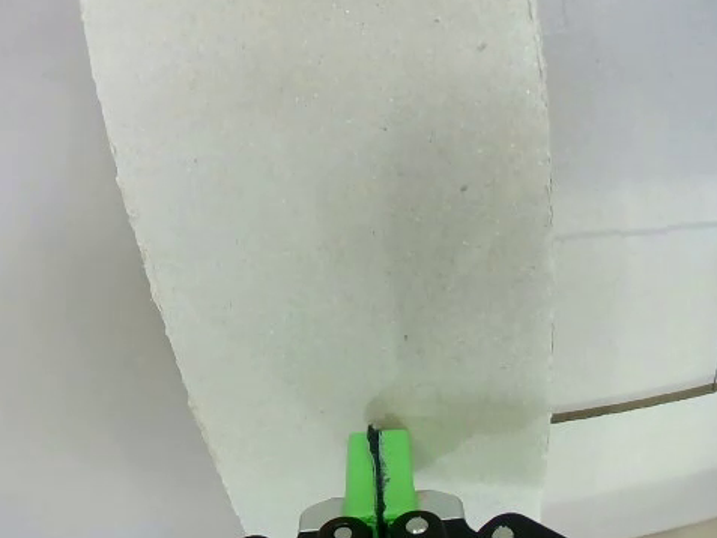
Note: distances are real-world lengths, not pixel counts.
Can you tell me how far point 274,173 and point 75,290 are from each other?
184mm

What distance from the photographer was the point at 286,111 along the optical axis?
0.118 metres

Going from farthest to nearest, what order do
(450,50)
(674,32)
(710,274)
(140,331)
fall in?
(140,331) > (710,274) > (674,32) > (450,50)

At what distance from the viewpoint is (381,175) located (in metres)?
0.121

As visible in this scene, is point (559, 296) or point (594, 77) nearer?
point (594, 77)

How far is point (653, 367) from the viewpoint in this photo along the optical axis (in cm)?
24.7

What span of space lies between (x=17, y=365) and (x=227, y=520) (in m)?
0.164

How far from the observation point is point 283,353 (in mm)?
143

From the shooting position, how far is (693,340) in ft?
0.784

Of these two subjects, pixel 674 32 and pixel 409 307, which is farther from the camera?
pixel 674 32

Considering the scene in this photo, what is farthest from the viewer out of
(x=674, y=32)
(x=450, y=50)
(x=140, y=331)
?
(x=140, y=331)

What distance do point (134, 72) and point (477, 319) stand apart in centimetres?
10.3

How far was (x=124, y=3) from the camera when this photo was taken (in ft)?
0.366

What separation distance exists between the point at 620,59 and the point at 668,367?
0.154 meters

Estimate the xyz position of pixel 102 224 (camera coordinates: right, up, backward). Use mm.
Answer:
(-121, 22, -239)

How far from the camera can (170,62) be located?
116 millimetres

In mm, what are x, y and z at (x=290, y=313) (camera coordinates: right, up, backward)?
(-17, -11, -138)

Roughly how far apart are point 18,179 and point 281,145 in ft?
0.617

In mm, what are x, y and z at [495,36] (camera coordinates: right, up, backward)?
(29, 49, -105)

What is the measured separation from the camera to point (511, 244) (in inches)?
4.84

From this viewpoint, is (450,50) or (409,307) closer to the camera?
(450,50)

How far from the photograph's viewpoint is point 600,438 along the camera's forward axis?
26.5 centimetres

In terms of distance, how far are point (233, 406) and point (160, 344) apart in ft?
0.420
